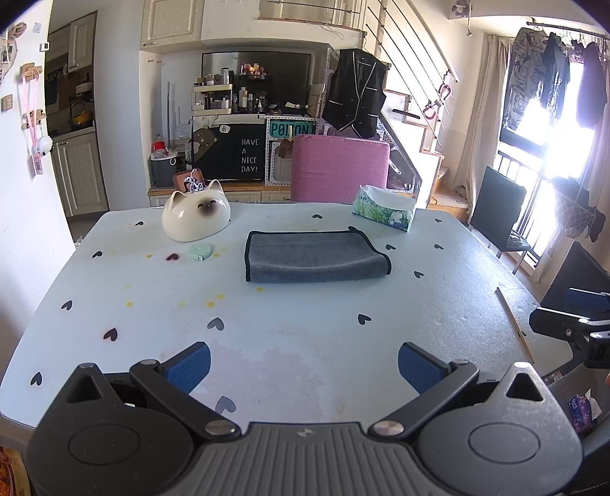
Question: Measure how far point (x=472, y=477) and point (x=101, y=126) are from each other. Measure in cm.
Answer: ~261.6cm

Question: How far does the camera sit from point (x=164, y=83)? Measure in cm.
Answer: ~186.4cm

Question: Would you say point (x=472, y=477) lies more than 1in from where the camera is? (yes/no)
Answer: Yes

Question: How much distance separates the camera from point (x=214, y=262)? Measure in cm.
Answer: ~57.7cm

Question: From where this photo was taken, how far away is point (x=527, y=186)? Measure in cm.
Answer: ~208.9cm

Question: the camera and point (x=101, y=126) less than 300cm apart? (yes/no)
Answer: Yes

